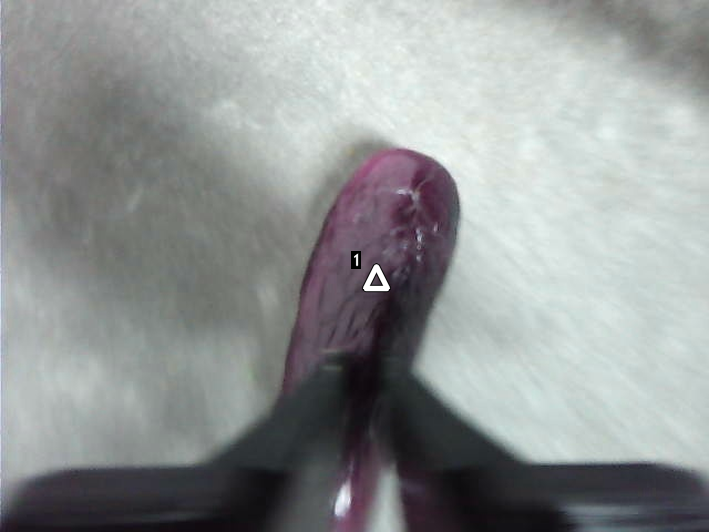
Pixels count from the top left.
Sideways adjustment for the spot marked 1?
0.004 m right

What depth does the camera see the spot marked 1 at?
about 0.138 m

